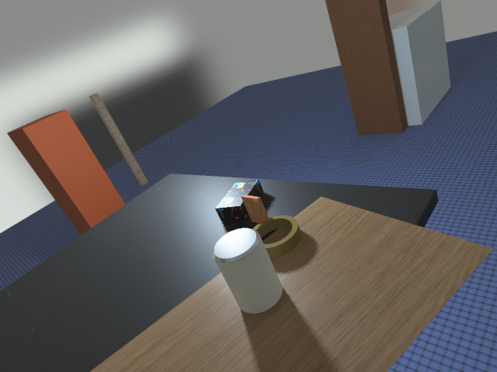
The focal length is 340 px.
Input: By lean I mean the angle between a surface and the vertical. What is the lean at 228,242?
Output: 90 deg
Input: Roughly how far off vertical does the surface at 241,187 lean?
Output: 90 deg
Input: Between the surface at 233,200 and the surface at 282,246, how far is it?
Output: 0.217 meters
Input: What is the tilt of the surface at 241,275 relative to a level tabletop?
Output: 90 deg
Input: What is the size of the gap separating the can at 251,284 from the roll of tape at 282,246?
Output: 0.050 meters
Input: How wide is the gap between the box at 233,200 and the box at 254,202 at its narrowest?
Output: 0.021 meters
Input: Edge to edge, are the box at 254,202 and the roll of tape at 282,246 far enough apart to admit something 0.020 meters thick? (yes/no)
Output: No
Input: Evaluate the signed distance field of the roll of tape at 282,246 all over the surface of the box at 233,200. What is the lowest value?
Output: 0.079 meters
